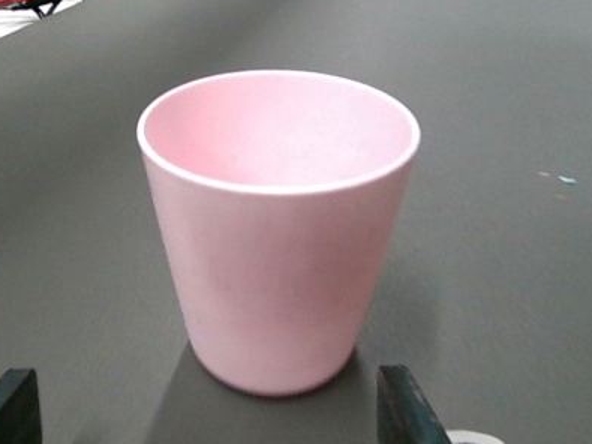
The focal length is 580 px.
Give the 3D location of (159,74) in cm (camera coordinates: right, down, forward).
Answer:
(-9.9, -10.7, 40.8)

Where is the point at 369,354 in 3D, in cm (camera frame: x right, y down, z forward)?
(2.4, 4.4, 20.0)

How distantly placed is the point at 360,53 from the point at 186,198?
0.353 metres

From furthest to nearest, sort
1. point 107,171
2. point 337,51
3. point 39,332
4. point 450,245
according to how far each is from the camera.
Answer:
point 337,51 > point 107,171 > point 450,245 > point 39,332

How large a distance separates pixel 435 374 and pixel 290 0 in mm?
486

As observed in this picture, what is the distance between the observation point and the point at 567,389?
19.2 centimetres

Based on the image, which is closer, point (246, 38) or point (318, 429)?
point (318, 429)

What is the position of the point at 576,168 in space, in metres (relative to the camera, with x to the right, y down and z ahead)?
(0.146, -0.028, 0.314)

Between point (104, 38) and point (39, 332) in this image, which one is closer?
point (39, 332)

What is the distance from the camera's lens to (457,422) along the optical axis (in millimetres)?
180

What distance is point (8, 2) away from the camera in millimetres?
533

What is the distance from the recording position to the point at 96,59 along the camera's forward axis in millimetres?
428

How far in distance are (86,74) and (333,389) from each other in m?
0.314

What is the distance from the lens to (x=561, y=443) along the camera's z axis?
0.578 feet

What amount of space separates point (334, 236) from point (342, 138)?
5.1 cm

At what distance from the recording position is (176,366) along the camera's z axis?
19.1 cm

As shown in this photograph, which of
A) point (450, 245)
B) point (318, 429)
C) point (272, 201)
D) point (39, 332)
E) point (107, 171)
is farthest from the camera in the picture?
point (107, 171)

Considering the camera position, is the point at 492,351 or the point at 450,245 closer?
the point at 492,351

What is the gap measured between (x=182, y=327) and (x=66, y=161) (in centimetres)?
14.2

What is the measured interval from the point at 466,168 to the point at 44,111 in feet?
0.827

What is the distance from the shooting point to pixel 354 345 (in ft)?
0.635

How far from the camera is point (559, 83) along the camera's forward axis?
416mm

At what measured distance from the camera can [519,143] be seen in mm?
335
